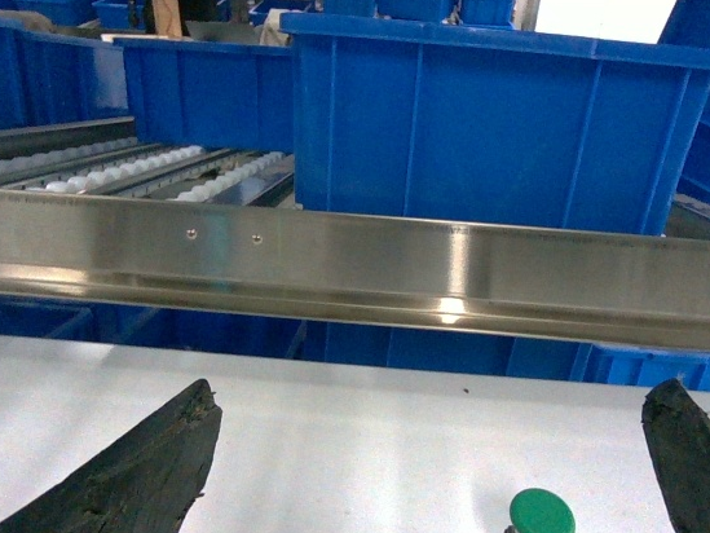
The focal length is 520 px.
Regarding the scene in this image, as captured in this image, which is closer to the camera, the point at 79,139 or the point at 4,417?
the point at 4,417

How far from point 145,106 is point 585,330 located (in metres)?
0.814

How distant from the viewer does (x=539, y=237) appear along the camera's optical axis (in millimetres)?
411

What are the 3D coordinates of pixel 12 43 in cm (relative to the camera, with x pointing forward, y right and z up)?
(85.8, -53.7, 35.1)

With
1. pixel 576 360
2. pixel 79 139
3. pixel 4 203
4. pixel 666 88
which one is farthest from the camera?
pixel 79 139

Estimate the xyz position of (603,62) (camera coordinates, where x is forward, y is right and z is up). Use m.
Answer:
(0.383, 0.186, 0.153)

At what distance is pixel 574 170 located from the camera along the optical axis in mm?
417

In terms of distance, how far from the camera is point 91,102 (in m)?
1.061

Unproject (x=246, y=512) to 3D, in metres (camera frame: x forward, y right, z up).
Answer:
(0.383, -0.080, -0.182)

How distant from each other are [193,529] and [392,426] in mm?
179

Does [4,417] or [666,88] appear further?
[4,417]

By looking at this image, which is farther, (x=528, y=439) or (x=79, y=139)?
(x=79, y=139)

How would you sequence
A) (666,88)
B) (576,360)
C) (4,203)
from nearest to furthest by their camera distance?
(666,88) → (4,203) → (576,360)

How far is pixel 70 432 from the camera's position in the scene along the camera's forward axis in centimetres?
45.3

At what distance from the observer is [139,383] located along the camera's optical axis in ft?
1.667

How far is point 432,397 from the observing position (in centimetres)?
49.3

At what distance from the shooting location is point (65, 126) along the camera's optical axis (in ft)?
3.044

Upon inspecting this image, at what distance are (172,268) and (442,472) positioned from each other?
0.289m

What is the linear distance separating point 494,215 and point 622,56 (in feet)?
0.497

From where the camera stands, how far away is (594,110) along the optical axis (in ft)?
1.306

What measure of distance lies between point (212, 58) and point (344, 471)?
28.44 inches

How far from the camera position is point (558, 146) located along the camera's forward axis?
0.412 m

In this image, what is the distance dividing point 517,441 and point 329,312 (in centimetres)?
20.2
